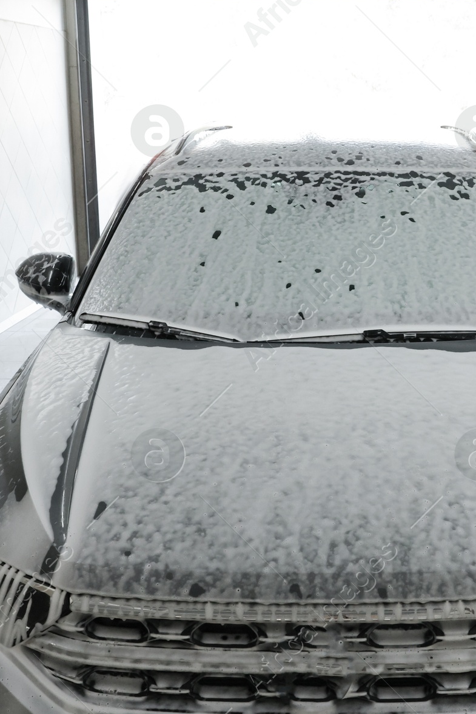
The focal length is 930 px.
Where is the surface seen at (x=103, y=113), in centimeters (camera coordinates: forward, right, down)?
(810, -117, -212)

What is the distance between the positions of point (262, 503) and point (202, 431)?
0.80 feet

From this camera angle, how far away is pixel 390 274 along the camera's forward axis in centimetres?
224

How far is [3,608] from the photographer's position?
1.53m

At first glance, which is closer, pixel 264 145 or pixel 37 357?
pixel 37 357

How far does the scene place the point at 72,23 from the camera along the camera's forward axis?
7714 millimetres

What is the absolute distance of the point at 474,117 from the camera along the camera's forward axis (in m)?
7.88

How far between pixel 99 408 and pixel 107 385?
95 mm

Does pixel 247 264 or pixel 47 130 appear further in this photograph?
pixel 47 130

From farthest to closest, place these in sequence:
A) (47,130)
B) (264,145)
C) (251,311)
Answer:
(47,130), (264,145), (251,311)

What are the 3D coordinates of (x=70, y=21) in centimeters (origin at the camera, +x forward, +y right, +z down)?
(771, -139, -279)

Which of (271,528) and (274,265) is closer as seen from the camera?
(271,528)

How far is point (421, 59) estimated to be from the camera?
7.76 meters

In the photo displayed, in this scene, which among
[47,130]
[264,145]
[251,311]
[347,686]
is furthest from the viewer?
[47,130]

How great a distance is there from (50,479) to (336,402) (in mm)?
547

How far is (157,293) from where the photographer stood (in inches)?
90.2

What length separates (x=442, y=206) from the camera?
2395 millimetres

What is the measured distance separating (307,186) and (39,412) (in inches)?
39.1

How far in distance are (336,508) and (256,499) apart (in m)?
0.13

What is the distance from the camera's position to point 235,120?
813cm

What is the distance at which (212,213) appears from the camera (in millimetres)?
2452

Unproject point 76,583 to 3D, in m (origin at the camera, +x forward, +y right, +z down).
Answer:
(1.49, -0.24, 0.35)

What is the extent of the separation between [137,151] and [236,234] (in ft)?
20.2
